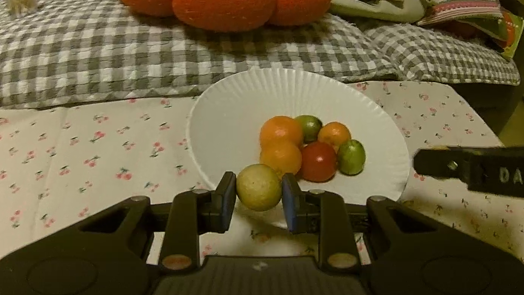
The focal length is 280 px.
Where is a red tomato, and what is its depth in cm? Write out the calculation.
Pixel: (319, 161)
Opposite edges: (318, 182), (319, 142)
Apparent size = sqrt((319 - 318)**2 + (182 - 142)**2) = 40 px
Actual size ~ 3.7 cm
Distance = focal length * actual size / apparent size = 280 * 3.7 / 40 = 25.9 cm
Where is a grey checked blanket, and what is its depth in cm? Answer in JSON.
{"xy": [74, 48], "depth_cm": 29.5}
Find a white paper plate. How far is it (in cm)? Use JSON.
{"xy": [225, 101], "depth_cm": 28.8}
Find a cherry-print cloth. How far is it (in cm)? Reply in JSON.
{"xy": [74, 145], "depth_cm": 25.0}
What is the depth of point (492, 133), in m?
0.339
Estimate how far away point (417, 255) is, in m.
0.056
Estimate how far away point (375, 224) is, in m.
0.082
